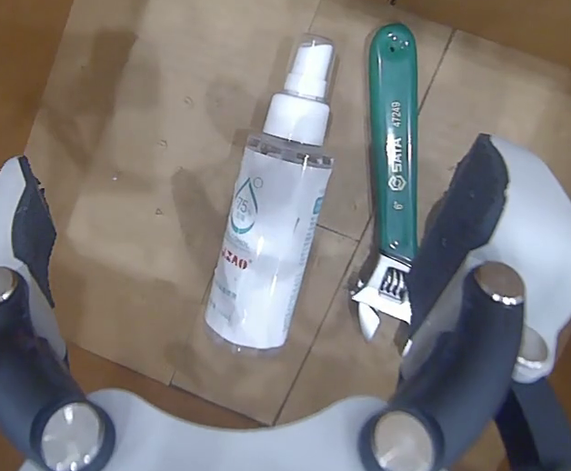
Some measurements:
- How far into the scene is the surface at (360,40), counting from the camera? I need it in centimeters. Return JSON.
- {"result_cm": 19.2}
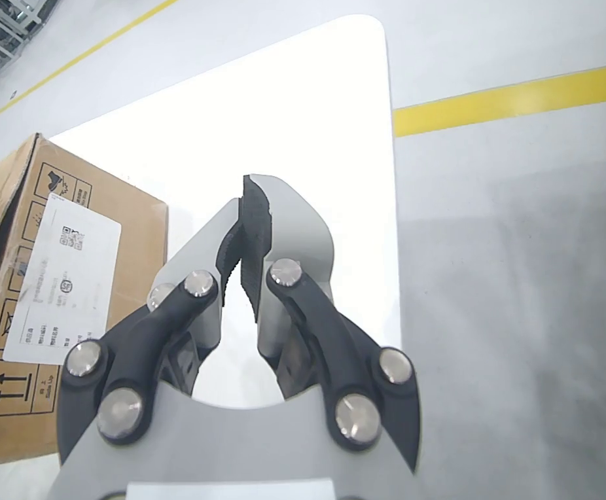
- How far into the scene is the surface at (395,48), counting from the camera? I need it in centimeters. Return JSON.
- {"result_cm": 101.8}
